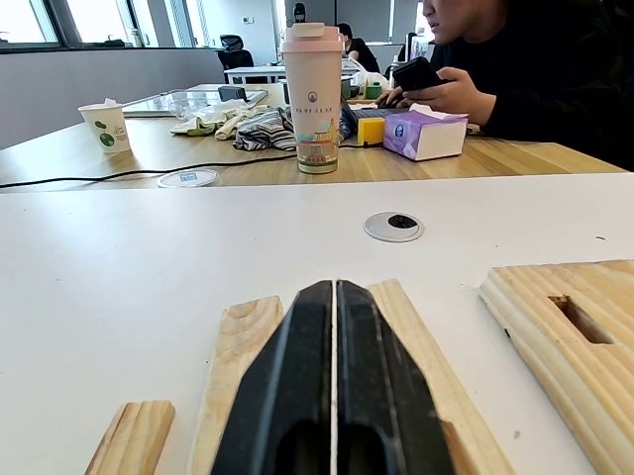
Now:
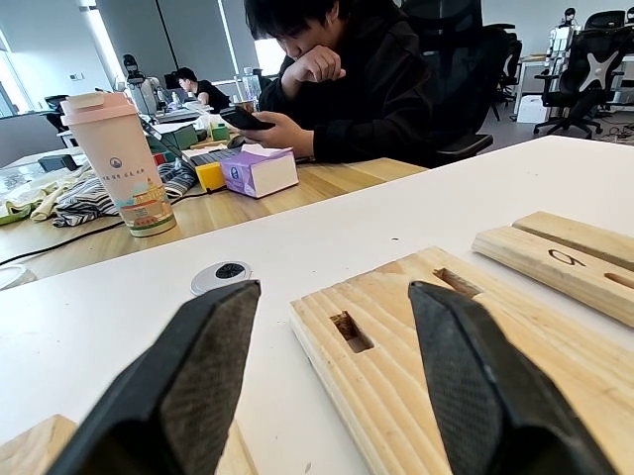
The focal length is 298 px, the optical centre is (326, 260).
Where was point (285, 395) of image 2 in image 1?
[481, 356]
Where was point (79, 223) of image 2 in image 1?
[253, 149]
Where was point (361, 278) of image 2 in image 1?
[581, 267]
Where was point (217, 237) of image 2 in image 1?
[384, 188]
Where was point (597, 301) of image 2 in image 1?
out of view
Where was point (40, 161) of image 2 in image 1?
[219, 90]
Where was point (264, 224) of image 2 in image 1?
[430, 186]
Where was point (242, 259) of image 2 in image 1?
[413, 214]
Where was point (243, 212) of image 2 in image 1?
[400, 171]
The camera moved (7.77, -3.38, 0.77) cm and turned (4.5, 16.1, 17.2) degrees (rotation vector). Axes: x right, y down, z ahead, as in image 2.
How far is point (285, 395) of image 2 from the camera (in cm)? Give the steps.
In image 1: (481, 356)
Lens distortion: small
With the camera's turn undone = (481, 356) rotated by (-4.5, -16.1, -17.2) degrees = (411, 336)
Shift in x = 411 − 285 = 126 px
Pixels from centre = 411 − 326 = 85 px
Depth = (focal length × move right − pixels from centre × move ahead) ÷ shift = (298 × 7.77 − 85 × 0.77) ÷ 126 = (2315.46 − 65.45) ÷ 126 = 2250.01 ÷ 126 = 17.9 cm
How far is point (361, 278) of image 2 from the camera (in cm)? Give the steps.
In image 1: (581, 267)
Lens distortion: small
With the camera's turn undone = (581, 267) rotated by (-4.5, -16.1, -17.2) degrees = (458, 235)
Shift in x = 458 − 361 = 97 px
Pixels from centre = 458 − 326 = 132 px
Depth = (focal length × move right − pixels from centre × move ahead) ÷ shift = (298 × 7.77 − 132 × 0.77) ÷ 97 = (2315.46 − 101.64) ÷ 97 = 2213.82 ÷ 97 = 22.8 cm
